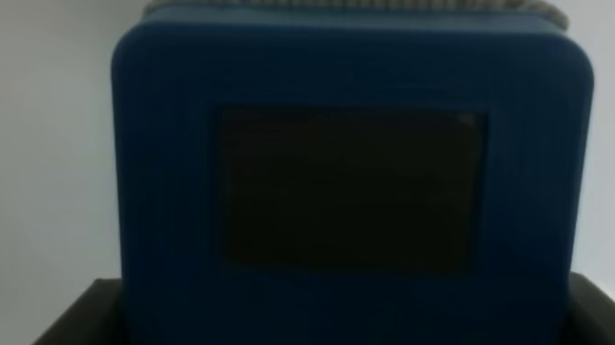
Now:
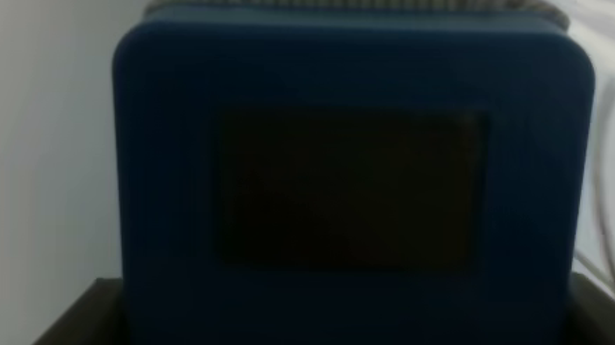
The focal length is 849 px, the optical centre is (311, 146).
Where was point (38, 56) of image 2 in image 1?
out of view
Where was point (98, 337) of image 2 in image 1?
on the gripper
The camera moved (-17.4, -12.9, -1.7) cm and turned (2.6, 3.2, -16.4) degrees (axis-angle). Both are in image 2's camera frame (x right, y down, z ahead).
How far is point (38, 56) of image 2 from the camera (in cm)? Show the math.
Same point in image 1: out of view, so can't triangulate
Estimated depth ≈ 22.2 cm
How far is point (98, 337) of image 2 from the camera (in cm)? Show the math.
Same point in image 1: it moves with the camera, so can't triangulate
Estimated depth ≈ 10.6 cm
